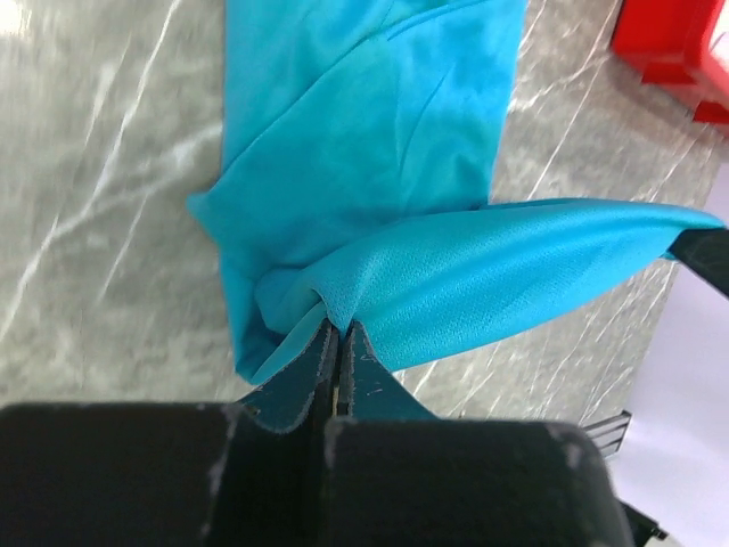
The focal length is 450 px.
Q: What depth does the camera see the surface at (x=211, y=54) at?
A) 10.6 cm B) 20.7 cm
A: B)
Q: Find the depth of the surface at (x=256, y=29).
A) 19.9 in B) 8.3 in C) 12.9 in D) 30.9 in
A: B)
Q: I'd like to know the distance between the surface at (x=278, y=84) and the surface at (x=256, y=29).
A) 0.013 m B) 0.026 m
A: B)
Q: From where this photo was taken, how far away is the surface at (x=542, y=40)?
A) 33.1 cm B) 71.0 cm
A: A)
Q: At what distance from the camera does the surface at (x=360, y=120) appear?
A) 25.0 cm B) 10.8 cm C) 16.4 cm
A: A)
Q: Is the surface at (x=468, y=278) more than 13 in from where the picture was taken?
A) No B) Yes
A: A)
